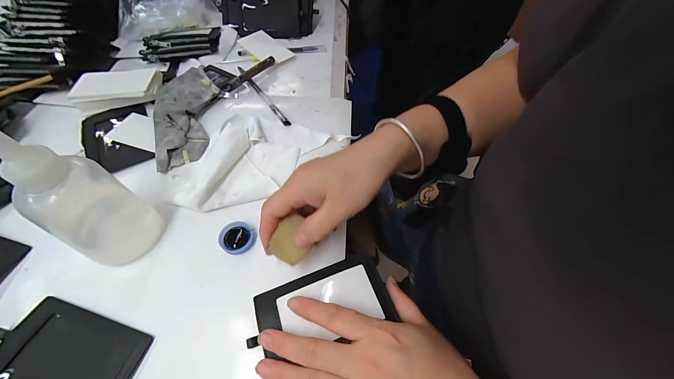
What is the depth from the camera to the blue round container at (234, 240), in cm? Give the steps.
Edges: (218, 238), (256, 238)
True size parallel to the image plane ≈ 3.7 cm
Apparent size = 256 − 218 = 38 px
Focal length ≈ 280 px
Depth = focal length × true size ÷ apparent size = 280 × 3.7 ÷ 38 = 27.3 cm
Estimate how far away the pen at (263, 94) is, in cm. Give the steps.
Edges: (237, 67), (289, 125)
True size parallel to the image plane ≈ 11.1 cm
Apparent size = √((289 − 237)² + (125 − 67)²) = 78 px
Depth = focal length × true size ÷ apparent size = 280 × 11.1 ÷ 78 = 39.8 cm
